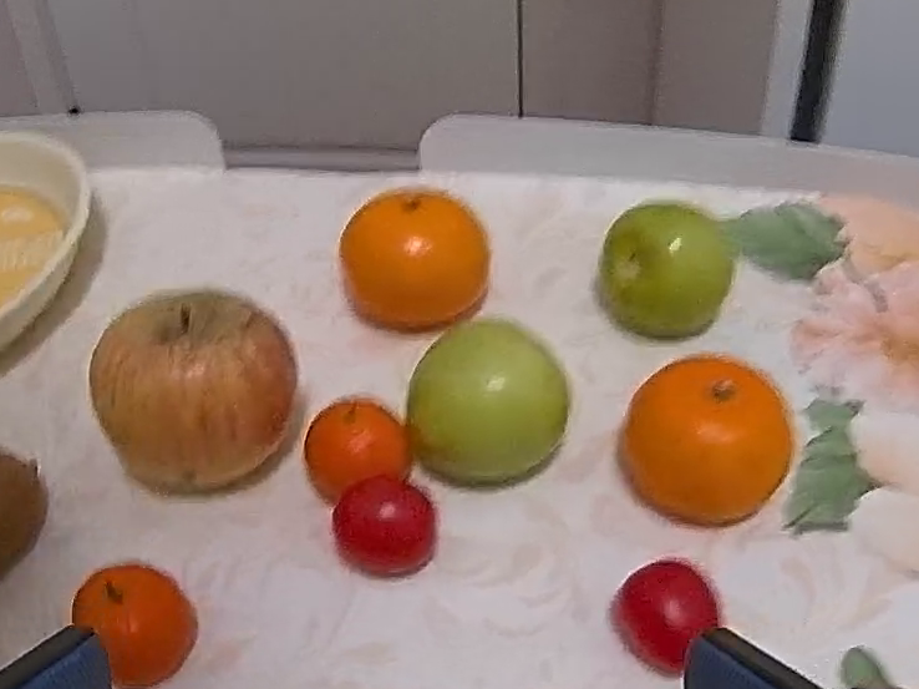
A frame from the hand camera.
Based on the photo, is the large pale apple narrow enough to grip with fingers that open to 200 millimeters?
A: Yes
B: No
A
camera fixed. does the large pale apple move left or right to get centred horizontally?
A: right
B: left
A
